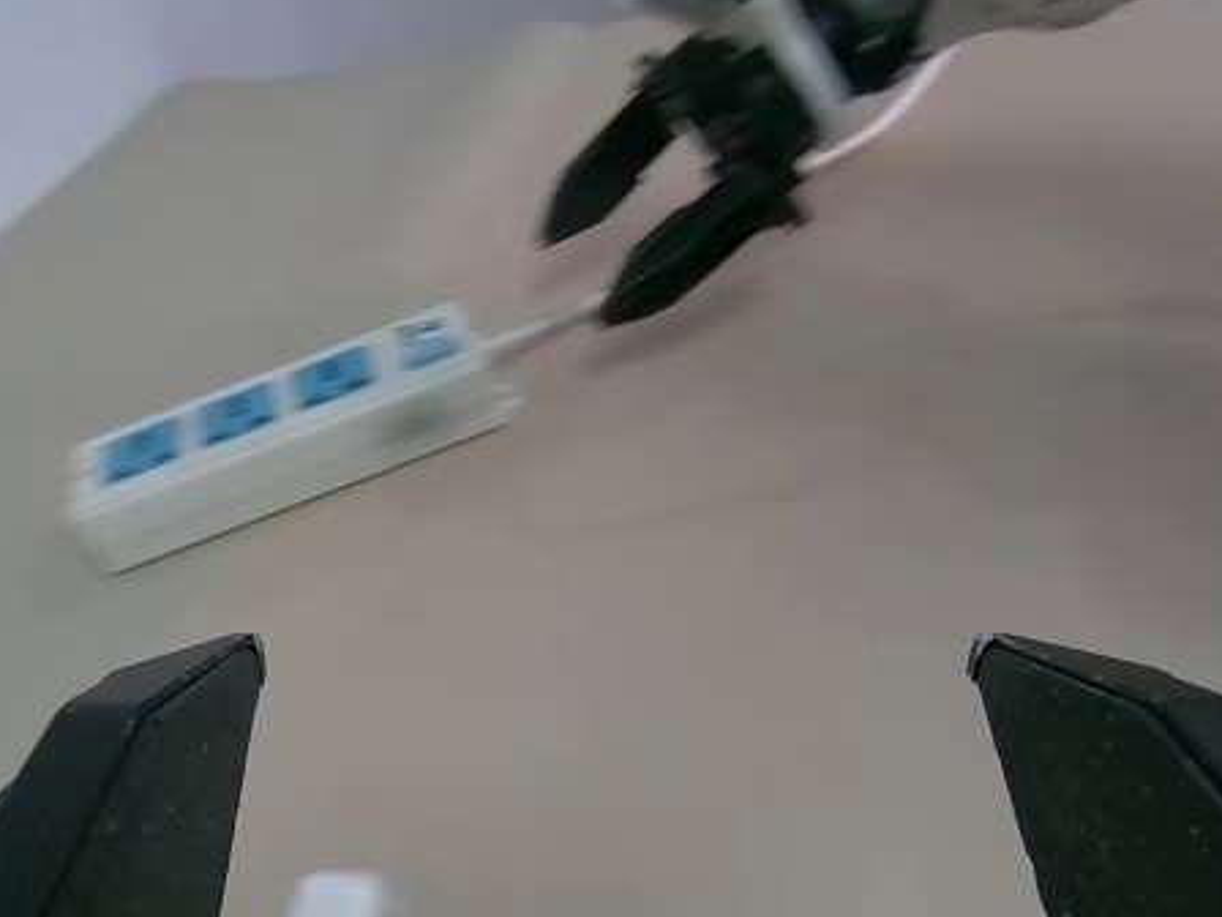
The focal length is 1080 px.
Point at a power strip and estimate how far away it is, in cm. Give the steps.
Pixel: (407, 391)
Edge pixels: (69, 520), (495, 358)
Size in the image = sqrt((495 - 69)^2 + (520 - 358)^2) = 456 px
Actual size: about 17.6 cm
Distance from the camera = focal length * actual size / size in the image = 1080 * 17.6 / 456 = 41.7 cm
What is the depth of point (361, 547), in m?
0.40
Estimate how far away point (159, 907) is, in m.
0.08
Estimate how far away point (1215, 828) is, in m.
0.07
